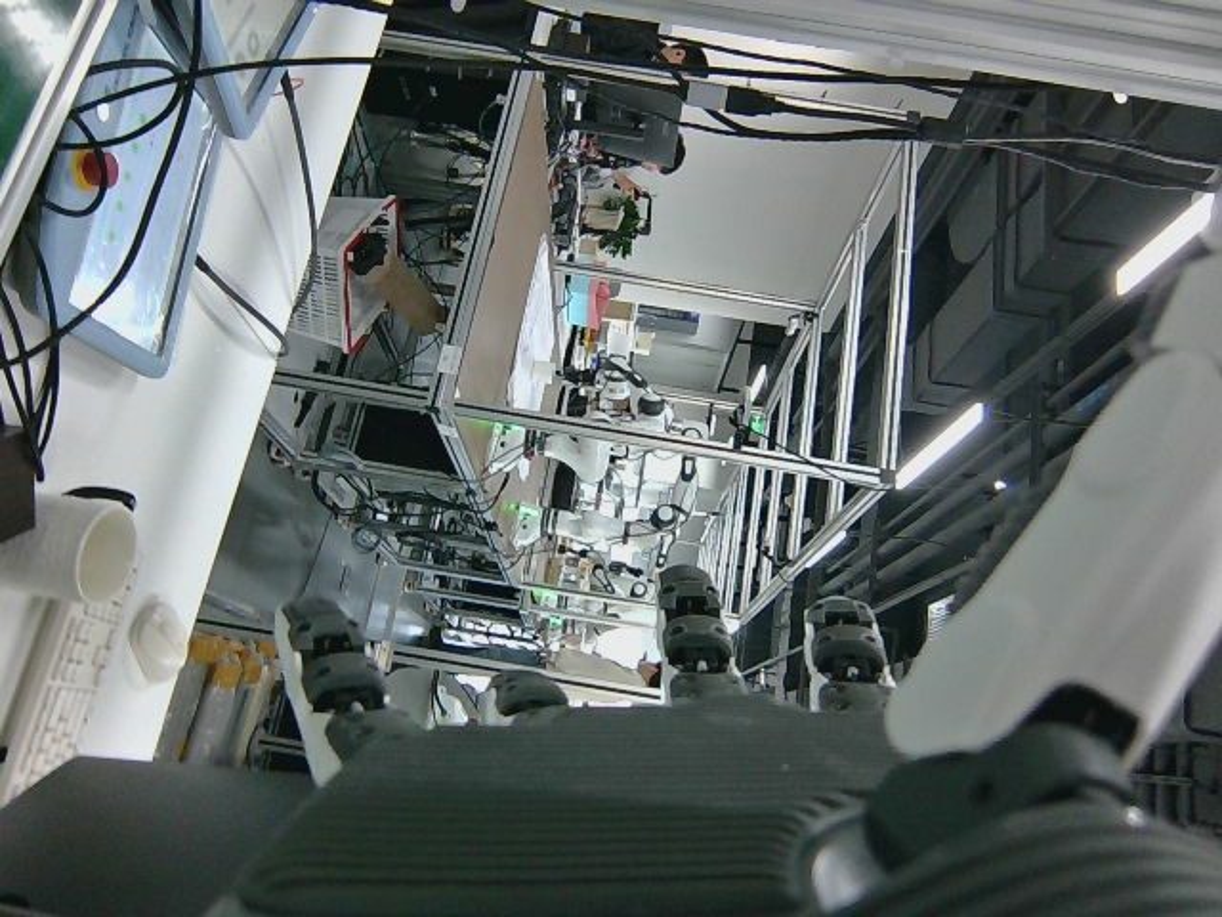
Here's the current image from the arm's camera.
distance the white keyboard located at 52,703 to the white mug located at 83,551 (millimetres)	166
